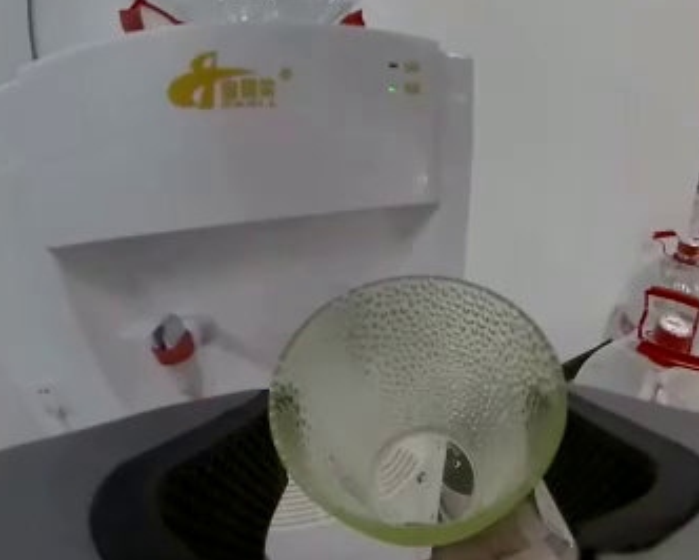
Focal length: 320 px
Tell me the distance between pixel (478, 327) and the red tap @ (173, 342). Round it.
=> 18cm.
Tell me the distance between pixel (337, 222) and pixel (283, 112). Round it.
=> 8cm.
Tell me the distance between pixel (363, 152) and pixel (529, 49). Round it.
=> 52cm.
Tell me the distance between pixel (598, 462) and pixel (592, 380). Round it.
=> 54cm.
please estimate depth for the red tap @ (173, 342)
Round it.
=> 19cm.
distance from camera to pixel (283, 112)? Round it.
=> 16cm.
